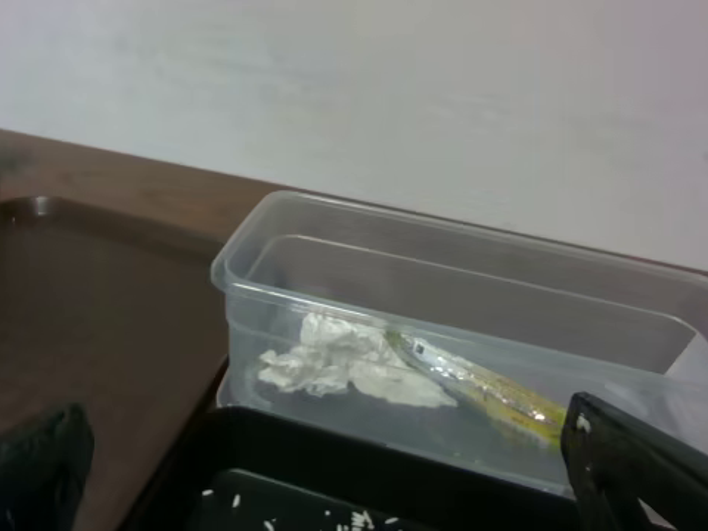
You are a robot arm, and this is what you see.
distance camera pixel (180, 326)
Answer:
13.9 inches
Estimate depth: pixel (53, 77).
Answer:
23.9 inches
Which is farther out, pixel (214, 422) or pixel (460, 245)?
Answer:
Pixel (460, 245)
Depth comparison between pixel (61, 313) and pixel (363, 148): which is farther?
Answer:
Pixel (363, 148)
